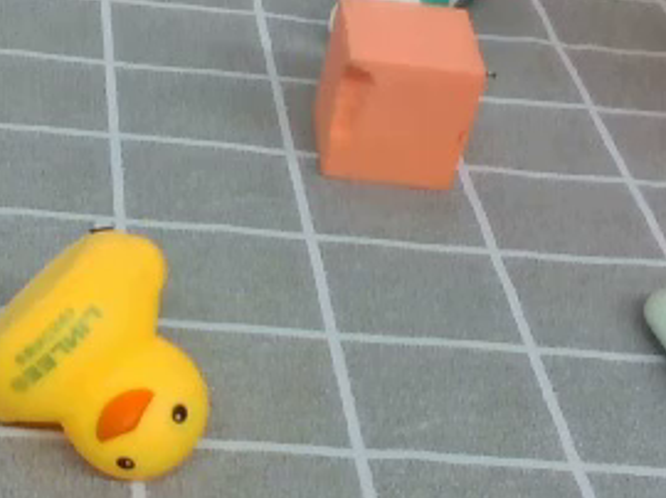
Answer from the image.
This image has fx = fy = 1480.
1. how wide the duck is, in centimetres? Answer in JSON.
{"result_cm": 4.4}
